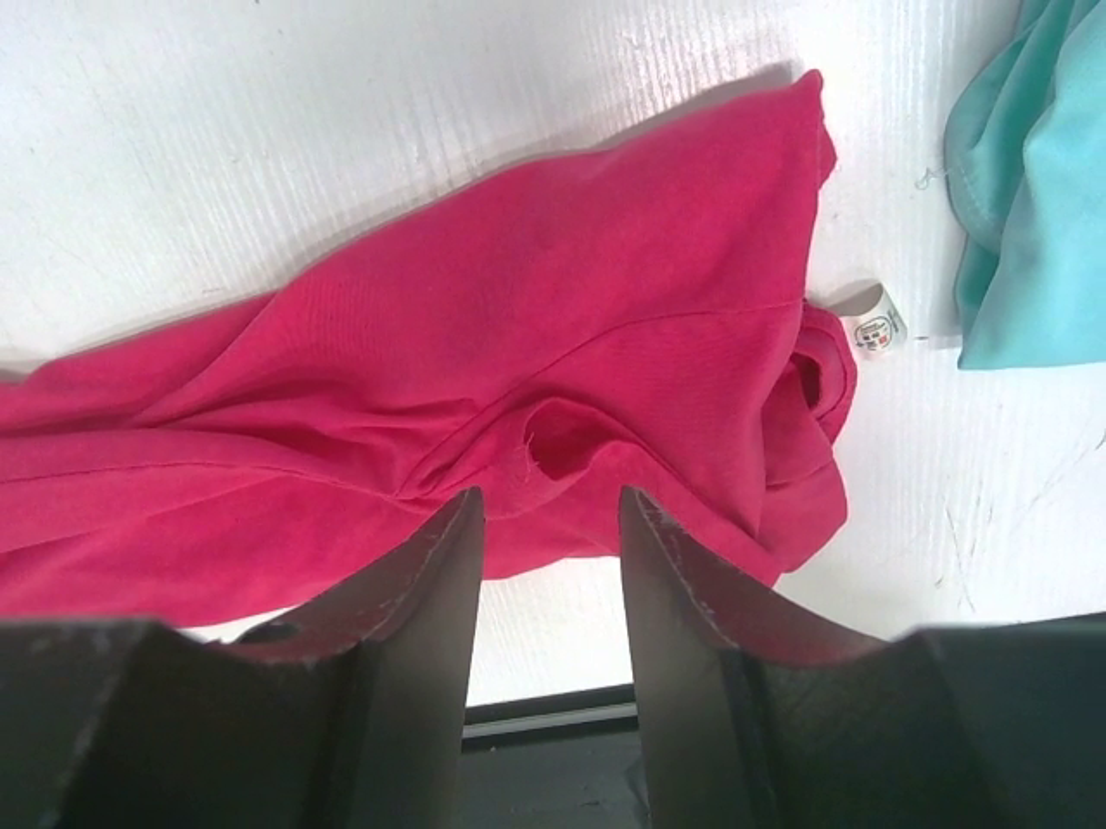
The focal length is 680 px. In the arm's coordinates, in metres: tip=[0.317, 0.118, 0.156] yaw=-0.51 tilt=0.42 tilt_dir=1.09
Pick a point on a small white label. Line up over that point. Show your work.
Small white label: at (875, 322)
Going straight down, the gripper lands at: (555, 335)
Gap right in the picture: about 0.127 m
Gap up in the picture: about -0.001 m
Picture right, in the arm's axes = (cos(yaw), sin(yaw)) = (cos(-0.51), sin(-0.51)) = (0.873, -0.488)
Picture up, in the arm's axes = (-sin(yaw), cos(yaw)) = (0.488, 0.873)
Move = gap right * picture right + gap up * picture up = 0.127 * (0.873, -0.488) + (-0.001) * (0.488, 0.873) = (0.110, -0.063) m
Goal = tip + move = (0.317, 0.118) + (0.110, -0.063) = (0.427, 0.055) m
Distance to move = sqrt(0.110^2 + (-0.063)^2) = 0.127 m
Lined up before the move (within 0.02 m)? 0.127 >= 0.02, so no
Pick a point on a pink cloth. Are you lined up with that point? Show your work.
Pink cloth: at (519, 327)
Going straight down, the gripper lands at: (555, 335)
Gap right in the picture: about -0.014 m
Gap up in the picture: about 0.004 m
Picture right, in the arm's axes = (cos(yaw), sin(yaw)) = (cos(-0.51), sin(-0.51)) = (0.873, -0.488)
Picture up, in the arm's axes = (-sin(yaw), cos(yaw)) = (0.488, 0.873)
Move = gap right * picture right + gap up * picture up = -0.014 * (0.873, -0.488) + 0.004 * (0.488, 0.873) = (-0.010, 0.010) m
Goal = tip + move = (0.317, 0.118) + (-0.010, 0.010) = (0.307, 0.128) m
Distance to move = sqrt((-0.010)^2 + 0.010^2) = 0.014 m
Lined up (within 0.02 m)? 0.014 < 0.02, so yes
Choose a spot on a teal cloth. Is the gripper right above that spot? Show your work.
Teal cloth: at (1039, 173)
Going straight down, the gripper lands at: (555, 335)
Gap right in the picture: about 0.154 m
Gap up in the picture: about 0.058 m
Picture right, in the arm's axes = (cos(yaw), sin(yaw)) = (cos(-0.51), sin(-0.51)) = (0.873, -0.488)
Picture up, in the arm's axes = (-sin(yaw), cos(yaw)) = (0.488, 0.873)
Move = gap right * picture right + gap up * picture up = 0.154 * (0.873, -0.488) + 0.058 * (0.488, 0.873) = (0.163, -0.025) m
Goal = tip + move = (0.317, 0.118) + (0.163, -0.025) = (0.480, 0.093) m
Distance to move = sqrt(0.163^2 + (-0.025)^2) = 0.165 m
Lined up (within 0.02 m)? 0.165 >= 0.02, so no
